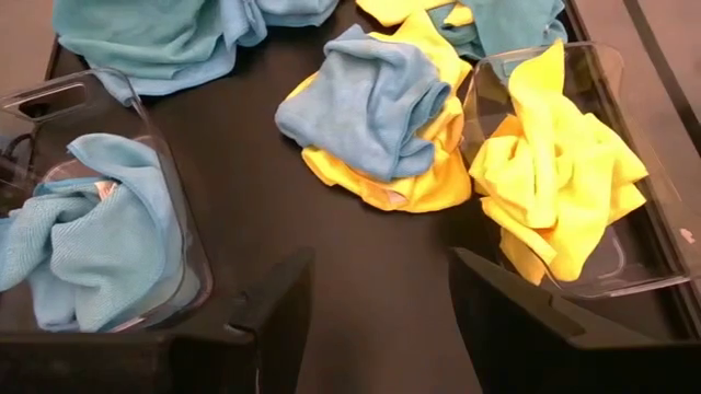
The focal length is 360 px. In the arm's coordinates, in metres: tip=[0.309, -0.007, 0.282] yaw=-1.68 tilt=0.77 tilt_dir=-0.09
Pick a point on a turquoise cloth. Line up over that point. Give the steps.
Turquoise cloth: pixel (376, 93)
Where the gripper would land: (367, 325)
Gap right in the picture ~ 0.012 m
Gap up in the picture ~ 0.261 m
Picture right, in the arm's axes = (cos(yaw), sin(yaw)) = (cos(-1.68), sin(-1.68)) = (-0.109, -0.994)
Picture up, in the arm's axes = (-sin(yaw), cos(yaw)) = (0.994, -0.109)
Move = gap right * picture right + gap up * picture up = 0.012 * (-0.109, -0.994) + 0.261 * (0.994, -0.109) = (0.258, -0.040) m
Target = tip + move = (0.309, -0.007) + (0.258, -0.040) = (0.567, -0.047) m
Distance to move = sqrt(0.258**2 + (-0.040)**2) = 0.261 m
Lined up before the move (within 0.02 m)? 0.261 >= 0.02, so no
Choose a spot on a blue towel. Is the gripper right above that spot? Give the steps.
Blue towel: pixel (93, 247)
Where the gripper would land: (367, 325)
Gap right in the picture ~ -0.233 m
Gap up in the picture ~ 0.052 m
Picture right, in the arm's axes = (cos(yaw), sin(yaw)) = (cos(-1.68), sin(-1.68)) = (-0.109, -0.994)
Picture up, in the arm's axes = (-sin(yaw), cos(yaw)) = (0.994, -0.109)
Move = gap right * picture right + gap up * picture up = -0.233 * (-0.109, -0.994) + 0.052 * (0.994, -0.109) = (0.077, 0.226) m
Target = tip + move = (0.309, -0.007) + (0.077, 0.226) = (0.386, 0.219) m
Distance to move = sqrt(0.077**2 + 0.226**2) = 0.239 m
Lined up (within 0.02 m)? 0.239 >= 0.02, so no
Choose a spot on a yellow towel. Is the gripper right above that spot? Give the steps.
Yellow towel: pixel (555, 170)
Where the gripper would land: (367, 325)
Gap right in the picture ~ 0.172 m
Gap up in the picture ~ 0.129 m
Picture right, in the arm's axes = (cos(yaw), sin(yaw)) = (cos(-1.68), sin(-1.68)) = (-0.109, -0.994)
Picture up, in the arm's axes = (-sin(yaw), cos(yaw)) = (0.994, -0.109)
Move = gap right * picture right + gap up * picture up = 0.172 * (-0.109, -0.994) + 0.129 * (0.994, -0.109) = (0.109, -0.185) m
Target = tip + move = (0.309, -0.007) + (0.109, -0.185) = (0.418, -0.192) m
Distance to move = sqrt(0.109**2 + (-0.185)**2) = 0.215 m
Lined up (within 0.02 m)? 0.215 >= 0.02, so no
